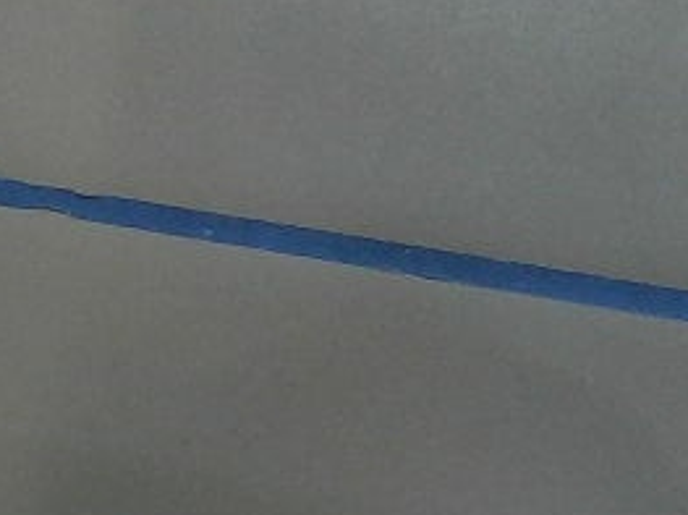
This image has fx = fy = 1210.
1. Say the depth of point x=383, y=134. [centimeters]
41.5
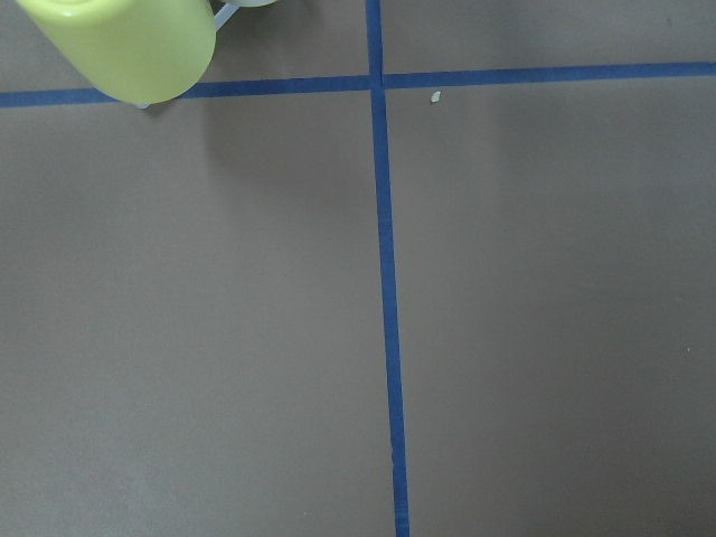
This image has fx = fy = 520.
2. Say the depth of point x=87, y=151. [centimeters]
34.6
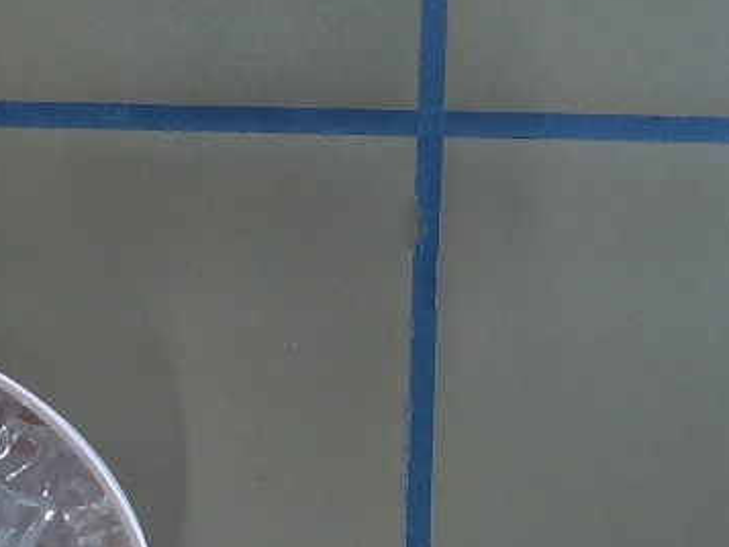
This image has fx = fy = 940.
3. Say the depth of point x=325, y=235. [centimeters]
36.9
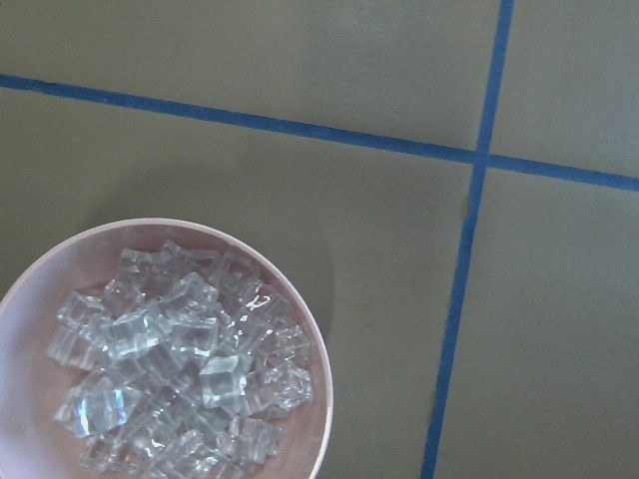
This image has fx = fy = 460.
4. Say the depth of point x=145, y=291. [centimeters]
31.1
